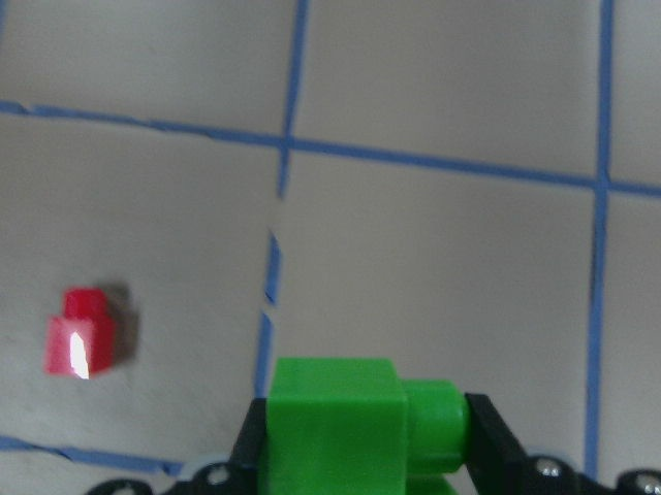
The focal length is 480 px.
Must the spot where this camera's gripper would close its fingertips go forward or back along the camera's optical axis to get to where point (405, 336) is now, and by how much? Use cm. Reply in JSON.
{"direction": "forward", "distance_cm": 18.8}

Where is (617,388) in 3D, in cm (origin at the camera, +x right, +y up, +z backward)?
(20.6, -10.2, -34.6)

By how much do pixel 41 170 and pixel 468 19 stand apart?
348 millimetres

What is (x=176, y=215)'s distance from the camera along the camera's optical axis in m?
0.356

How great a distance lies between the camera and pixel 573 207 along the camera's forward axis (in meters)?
0.361

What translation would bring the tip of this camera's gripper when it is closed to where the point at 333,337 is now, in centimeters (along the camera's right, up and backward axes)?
(-1.1, -0.8, -18.8)

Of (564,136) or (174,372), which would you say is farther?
(564,136)

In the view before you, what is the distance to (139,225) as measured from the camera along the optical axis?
1.165ft

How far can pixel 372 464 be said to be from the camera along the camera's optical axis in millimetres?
129

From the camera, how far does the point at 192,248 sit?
1.160 ft

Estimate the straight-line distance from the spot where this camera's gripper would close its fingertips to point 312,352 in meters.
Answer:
0.189

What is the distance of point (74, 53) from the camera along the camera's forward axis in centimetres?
37.1

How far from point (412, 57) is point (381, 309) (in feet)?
0.648

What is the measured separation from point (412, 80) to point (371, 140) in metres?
0.058

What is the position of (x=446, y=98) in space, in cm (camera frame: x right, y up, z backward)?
(8.8, 11.5, -37.1)

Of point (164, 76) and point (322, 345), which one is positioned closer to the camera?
point (322, 345)

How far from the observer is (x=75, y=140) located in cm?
36.2

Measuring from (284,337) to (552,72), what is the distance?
0.290m

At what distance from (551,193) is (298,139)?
0.639ft

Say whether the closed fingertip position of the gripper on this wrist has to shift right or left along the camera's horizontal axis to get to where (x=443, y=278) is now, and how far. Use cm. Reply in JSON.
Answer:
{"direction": "right", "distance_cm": 7.0}

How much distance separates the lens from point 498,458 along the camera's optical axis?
11.9 cm

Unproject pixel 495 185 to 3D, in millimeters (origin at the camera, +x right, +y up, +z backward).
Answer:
(123, 47, -363)

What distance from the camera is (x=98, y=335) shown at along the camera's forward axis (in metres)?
0.323

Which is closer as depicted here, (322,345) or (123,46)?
(322,345)

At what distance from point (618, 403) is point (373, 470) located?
0.970 feet
